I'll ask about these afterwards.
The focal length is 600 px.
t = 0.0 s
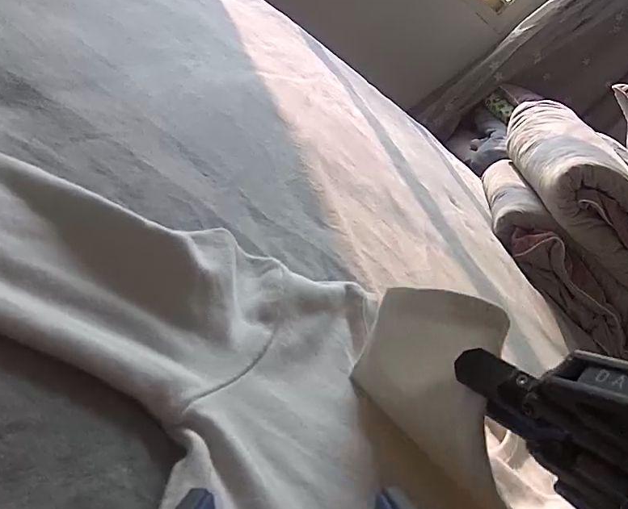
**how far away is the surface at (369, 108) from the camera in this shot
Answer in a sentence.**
The surface at (369, 108) sits about 106.8 cm away.

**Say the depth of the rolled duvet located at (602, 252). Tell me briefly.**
Looks like 97.9 cm.

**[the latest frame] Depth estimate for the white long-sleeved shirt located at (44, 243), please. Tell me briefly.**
22.6 cm, roughly.

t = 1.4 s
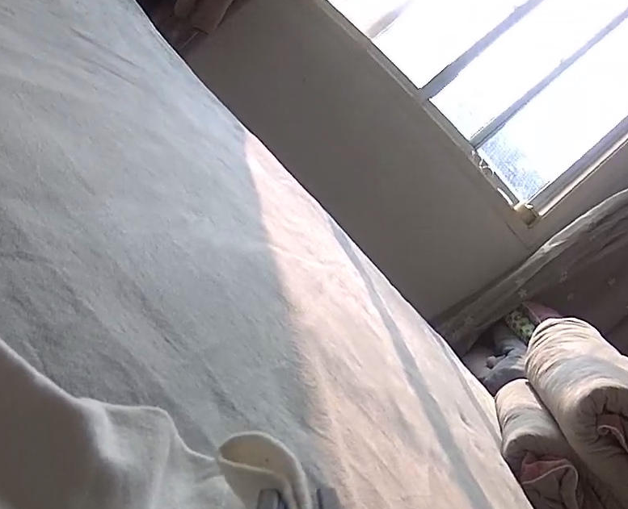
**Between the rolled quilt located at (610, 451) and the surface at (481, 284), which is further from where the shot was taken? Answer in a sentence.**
The more distant is the surface at (481, 284).

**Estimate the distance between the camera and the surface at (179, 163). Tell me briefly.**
Depth: 61.0 cm.

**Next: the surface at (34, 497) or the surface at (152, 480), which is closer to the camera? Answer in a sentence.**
Pretty sure it's the surface at (34, 497).

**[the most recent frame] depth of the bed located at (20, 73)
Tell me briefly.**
Looks like 41.0 cm.

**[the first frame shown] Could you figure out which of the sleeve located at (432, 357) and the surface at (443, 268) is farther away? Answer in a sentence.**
I'd go with the surface at (443, 268).

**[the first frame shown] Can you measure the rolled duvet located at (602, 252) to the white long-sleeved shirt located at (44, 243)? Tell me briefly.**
roughly 97.0 cm

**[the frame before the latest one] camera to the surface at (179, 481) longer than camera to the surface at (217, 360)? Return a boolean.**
false

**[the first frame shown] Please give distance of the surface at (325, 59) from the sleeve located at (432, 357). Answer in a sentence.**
It comes to 102.5 cm.

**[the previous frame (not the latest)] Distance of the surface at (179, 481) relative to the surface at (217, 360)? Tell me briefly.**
Roughly 6.9 cm.

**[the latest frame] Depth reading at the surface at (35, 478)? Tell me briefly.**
Roughly 14.7 cm.

